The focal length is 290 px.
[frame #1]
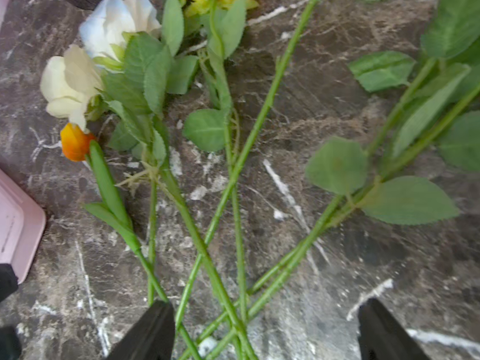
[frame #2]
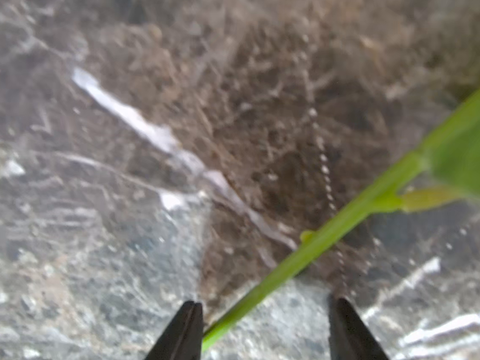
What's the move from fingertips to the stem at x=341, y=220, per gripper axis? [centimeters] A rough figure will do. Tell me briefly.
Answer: Travel 2 cm to the right, 3 cm up and 1 cm forward.
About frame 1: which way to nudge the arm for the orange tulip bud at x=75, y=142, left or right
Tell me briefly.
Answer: My answer: left.
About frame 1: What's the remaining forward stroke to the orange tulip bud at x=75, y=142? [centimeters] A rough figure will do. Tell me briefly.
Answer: That'd be 21 cm.
